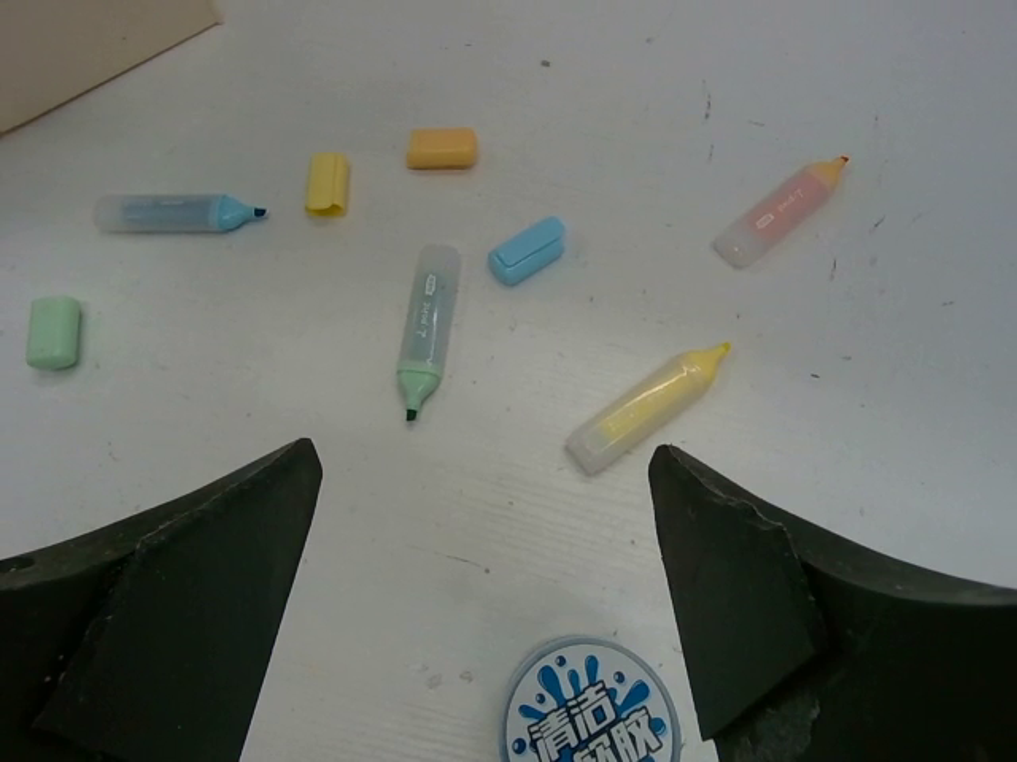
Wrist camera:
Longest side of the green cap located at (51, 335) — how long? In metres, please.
About 0.043 metres.
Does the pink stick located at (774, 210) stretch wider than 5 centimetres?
Nope.
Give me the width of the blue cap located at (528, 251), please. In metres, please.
roughly 0.024 metres
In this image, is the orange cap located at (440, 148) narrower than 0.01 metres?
Nope.
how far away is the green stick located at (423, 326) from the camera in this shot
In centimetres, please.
Around 33.8 centimetres.
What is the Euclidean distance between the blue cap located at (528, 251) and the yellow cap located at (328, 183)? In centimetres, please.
About 12.8 centimetres, straight-line.
